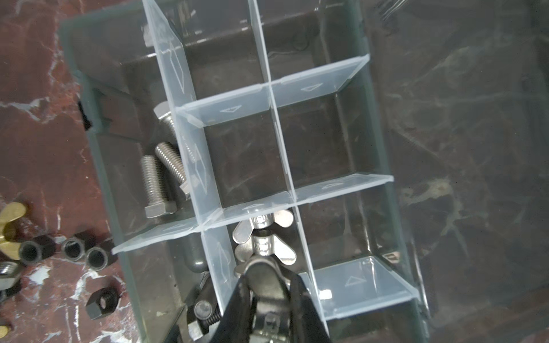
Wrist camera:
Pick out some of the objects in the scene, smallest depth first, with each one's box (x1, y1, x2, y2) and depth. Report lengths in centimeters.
- clear plastic organizer box: [61, 0, 420, 322], 12.3 cm
- silver nut: [154, 101, 171, 120], 15.2 cm
- silver nut: [145, 201, 177, 218], 15.5 cm
- silver hex bolt: [141, 155, 177, 218], 15.6 cm
- silver hex bolt: [155, 142, 190, 198], 16.3 cm
- black hex nut: [86, 287, 119, 320], 17.1 cm
- black hex nut: [86, 240, 117, 271], 17.7 cm
- black hex nut: [61, 231, 96, 262], 17.8 cm

